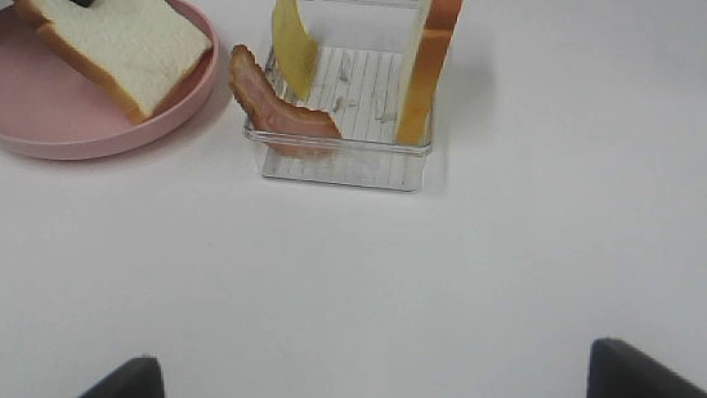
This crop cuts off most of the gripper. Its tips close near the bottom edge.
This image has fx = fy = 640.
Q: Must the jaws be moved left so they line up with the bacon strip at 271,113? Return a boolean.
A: True
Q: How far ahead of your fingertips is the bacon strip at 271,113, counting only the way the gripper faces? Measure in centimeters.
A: Looks like 36.6 centimeters.
